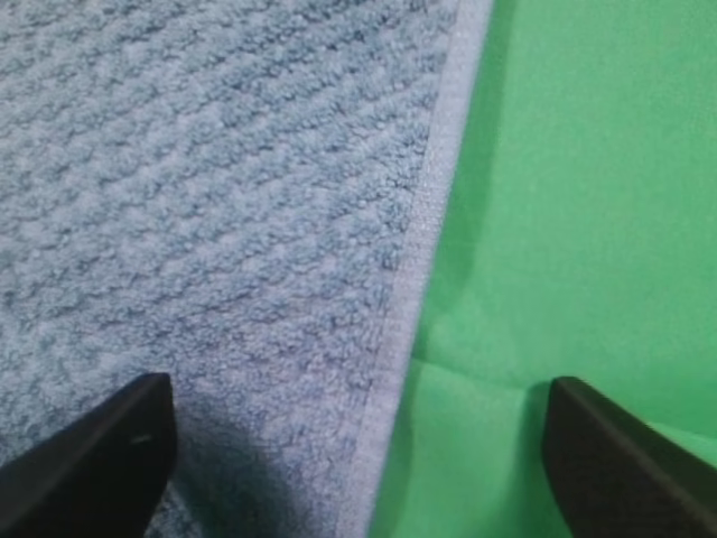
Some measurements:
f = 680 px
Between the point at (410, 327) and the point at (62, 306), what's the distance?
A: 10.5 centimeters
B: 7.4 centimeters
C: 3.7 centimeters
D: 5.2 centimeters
B
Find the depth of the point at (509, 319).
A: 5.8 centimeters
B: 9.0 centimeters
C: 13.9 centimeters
C
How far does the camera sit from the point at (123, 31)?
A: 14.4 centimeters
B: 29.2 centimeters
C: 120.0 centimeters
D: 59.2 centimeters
A
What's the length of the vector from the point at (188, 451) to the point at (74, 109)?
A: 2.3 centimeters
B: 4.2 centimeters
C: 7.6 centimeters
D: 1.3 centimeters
C
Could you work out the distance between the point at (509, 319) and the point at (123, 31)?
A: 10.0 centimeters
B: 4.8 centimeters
A
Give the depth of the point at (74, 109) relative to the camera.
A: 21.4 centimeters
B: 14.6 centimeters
B
